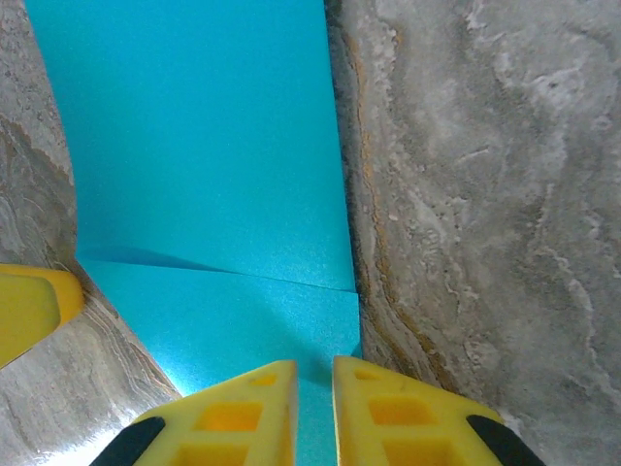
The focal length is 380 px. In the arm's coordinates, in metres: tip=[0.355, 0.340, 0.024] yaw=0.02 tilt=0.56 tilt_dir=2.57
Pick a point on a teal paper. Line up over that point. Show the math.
Teal paper: at (195, 102)
Going straight down, the gripper lands at: (322, 370)
Offset right in the picture ≈ -0.034 m
Offset up in the picture ≈ 0.069 m
Picture right, in the arm's axes = (cos(yaw), sin(yaw)) = (cos(0.02), sin(0.02)) = (1.000, 0.020)
Picture up, in the arm's axes = (-sin(yaw), cos(yaw)) = (-0.020, 1.000)
Move = offset right × picture right + offset up × picture up = -0.034 × (1.000, 0.020) + 0.069 × (-0.020, 1.000) = (-0.035, 0.068) m
New position = tip + move = (0.355, 0.340) + (-0.035, 0.068) = (0.320, 0.408) m
Length of the move = √((-0.035)² + 0.068²) = 0.076 m
Already lined up (within 0.02 m)? 0.076 ≥ 0.02, so no
